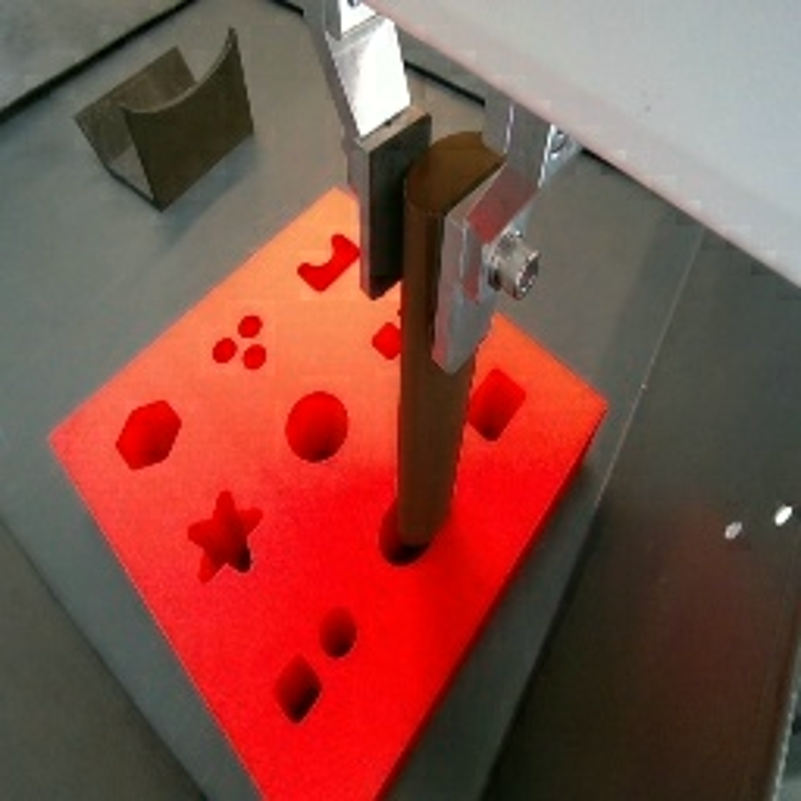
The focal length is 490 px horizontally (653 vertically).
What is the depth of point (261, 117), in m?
0.506
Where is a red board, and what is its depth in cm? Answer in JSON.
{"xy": [474, 533], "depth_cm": 24.8}
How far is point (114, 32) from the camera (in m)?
0.567
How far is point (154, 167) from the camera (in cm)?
42.1
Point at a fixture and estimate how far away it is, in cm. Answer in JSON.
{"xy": [176, 126], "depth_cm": 42.3}
